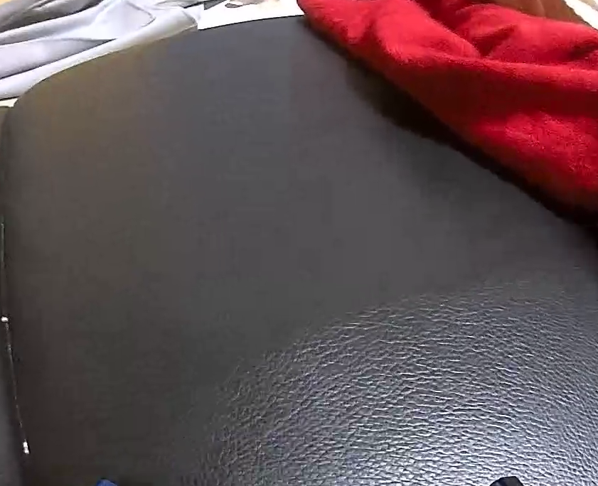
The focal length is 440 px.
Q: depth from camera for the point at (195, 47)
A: 364 mm
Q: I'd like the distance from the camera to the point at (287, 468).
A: 128 mm
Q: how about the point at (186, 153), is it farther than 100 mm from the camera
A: Yep
